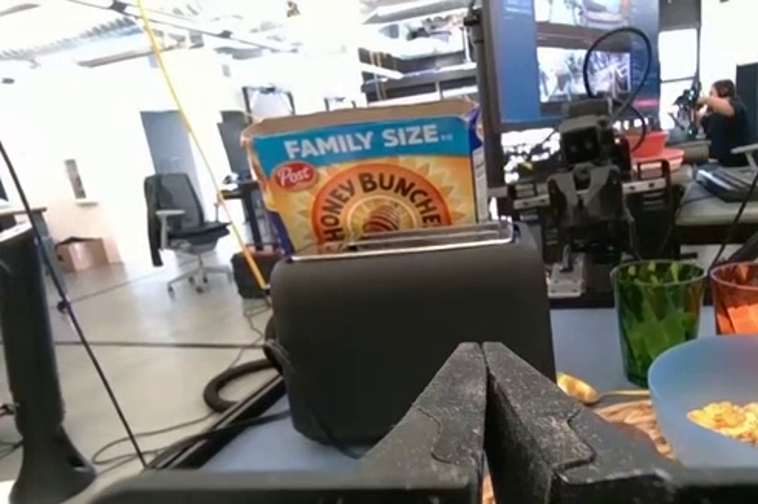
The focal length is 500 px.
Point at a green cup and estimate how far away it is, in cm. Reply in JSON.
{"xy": [658, 286], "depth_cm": 45.3}
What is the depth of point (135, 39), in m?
4.609
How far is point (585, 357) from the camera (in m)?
0.573
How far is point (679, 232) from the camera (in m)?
0.962
